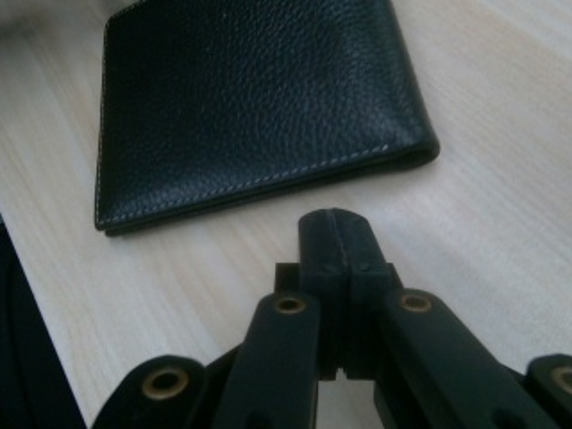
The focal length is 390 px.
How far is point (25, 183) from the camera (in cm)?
16.3
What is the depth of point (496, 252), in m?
0.111
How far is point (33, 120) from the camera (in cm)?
17.4
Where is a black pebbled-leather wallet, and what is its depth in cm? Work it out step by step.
Position in the image: (261, 104)
Edge pixels: (100, 124), (407, 54)
Apparent size = √((407 - 100)² + (124 - 54)²) = 315 px
Real size ≈ 11.4 cm
Depth = focal length × real size / apparent size = 390 × 11.4 / 315 = 14.1 cm
